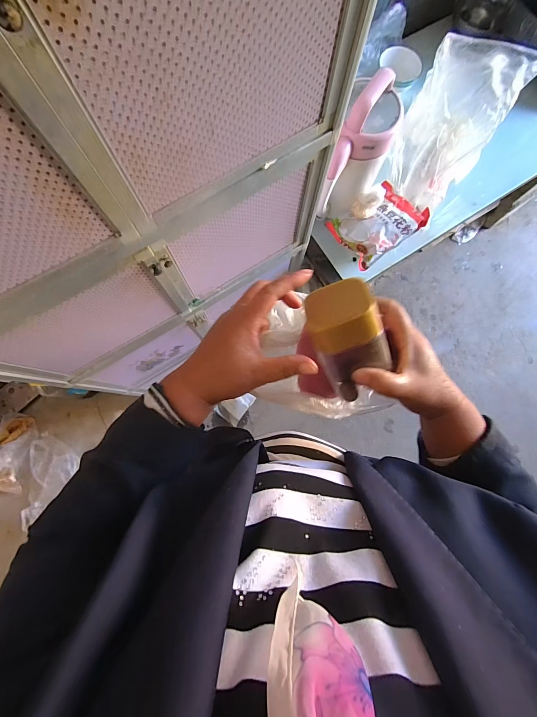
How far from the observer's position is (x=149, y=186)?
347mm

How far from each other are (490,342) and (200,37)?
5.456 feet

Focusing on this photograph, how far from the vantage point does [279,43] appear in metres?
0.29

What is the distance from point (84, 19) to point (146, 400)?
0.907ft

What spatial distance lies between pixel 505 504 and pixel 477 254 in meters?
1.69

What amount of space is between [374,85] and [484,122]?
30.5 cm

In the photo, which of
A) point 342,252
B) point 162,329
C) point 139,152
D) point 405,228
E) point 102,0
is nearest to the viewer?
point 102,0

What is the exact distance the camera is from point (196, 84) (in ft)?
0.92

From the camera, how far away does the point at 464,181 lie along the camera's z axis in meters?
0.99

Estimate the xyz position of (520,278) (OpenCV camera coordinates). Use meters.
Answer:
(1.231, -0.392, 1.553)

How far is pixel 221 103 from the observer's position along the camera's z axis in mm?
310

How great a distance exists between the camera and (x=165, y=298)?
594 millimetres

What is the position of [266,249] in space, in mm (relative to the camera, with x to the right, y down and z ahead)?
(-4, -231, 676)

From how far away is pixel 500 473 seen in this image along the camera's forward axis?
0.31 meters

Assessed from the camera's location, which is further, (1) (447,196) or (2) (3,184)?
(1) (447,196)

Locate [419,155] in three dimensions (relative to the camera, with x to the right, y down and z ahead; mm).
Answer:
(380, -510, 801)

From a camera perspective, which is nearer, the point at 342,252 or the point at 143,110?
the point at 143,110

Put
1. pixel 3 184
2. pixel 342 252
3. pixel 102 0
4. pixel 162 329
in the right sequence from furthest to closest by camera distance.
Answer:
pixel 342 252
pixel 162 329
pixel 3 184
pixel 102 0

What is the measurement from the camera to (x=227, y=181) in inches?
16.14

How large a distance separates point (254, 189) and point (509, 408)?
1.55 meters

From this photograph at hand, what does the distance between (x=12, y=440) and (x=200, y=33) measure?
5.515 feet

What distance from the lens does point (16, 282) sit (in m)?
0.36

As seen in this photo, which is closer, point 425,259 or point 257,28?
point 257,28
